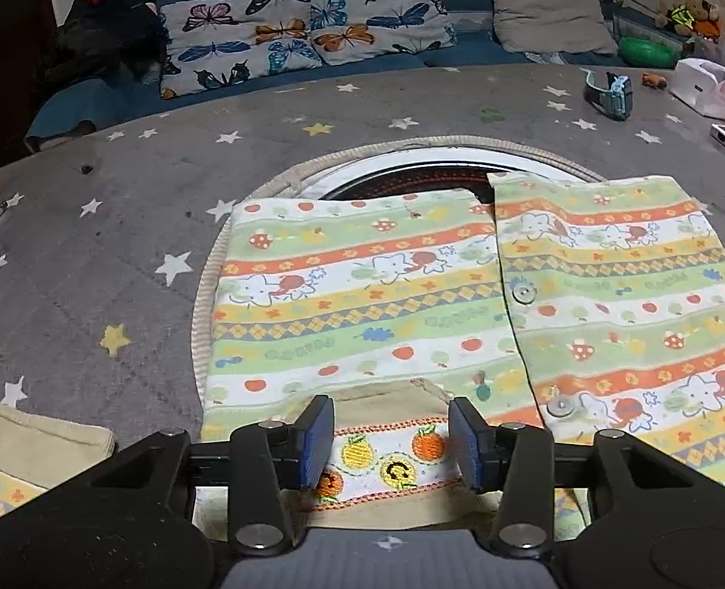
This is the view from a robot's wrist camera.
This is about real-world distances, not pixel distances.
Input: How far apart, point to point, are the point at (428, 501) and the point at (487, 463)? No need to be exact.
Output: roughly 67 millimetres
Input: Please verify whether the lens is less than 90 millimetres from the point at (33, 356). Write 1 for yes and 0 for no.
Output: 0
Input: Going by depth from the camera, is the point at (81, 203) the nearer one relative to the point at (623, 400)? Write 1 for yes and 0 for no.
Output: 0
